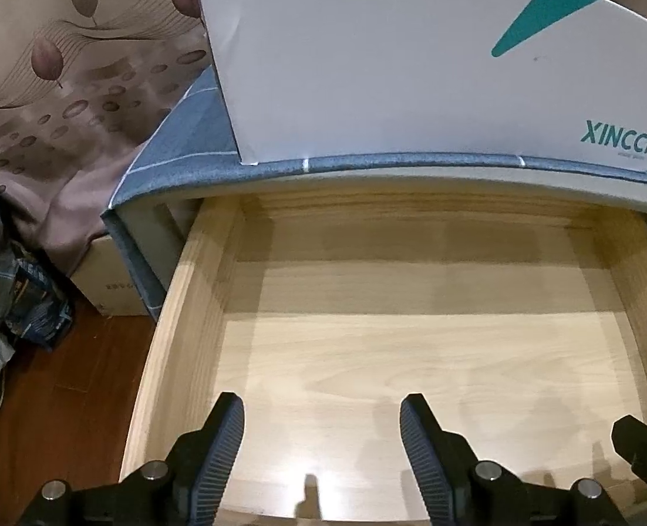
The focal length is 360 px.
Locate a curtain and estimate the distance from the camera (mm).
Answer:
(104, 92), 465 mm

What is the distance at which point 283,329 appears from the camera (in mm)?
284

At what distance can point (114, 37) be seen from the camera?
1.248 ft

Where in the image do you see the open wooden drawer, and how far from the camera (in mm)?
(450, 368), 250 mm

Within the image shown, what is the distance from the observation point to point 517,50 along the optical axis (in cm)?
13.8

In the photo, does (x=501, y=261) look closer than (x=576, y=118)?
No

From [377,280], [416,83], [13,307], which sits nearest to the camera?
[416,83]

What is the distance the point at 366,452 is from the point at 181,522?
18.3cm

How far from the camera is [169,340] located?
20.4cm

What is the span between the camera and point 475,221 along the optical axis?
1.125 feet

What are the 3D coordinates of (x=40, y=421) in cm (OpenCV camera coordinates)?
(-60.4, 31.5, 53.6)

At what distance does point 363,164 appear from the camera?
189 mm

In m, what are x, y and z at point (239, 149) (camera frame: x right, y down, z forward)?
(-0.046, -0.063, 0.190)

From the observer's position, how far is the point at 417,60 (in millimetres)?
150

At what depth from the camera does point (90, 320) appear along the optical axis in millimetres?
696

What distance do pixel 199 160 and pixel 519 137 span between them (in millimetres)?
189

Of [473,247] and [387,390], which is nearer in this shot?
[387,390]

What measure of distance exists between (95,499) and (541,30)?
0.244 meters

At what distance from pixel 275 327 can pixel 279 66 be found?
19.8 centimetres
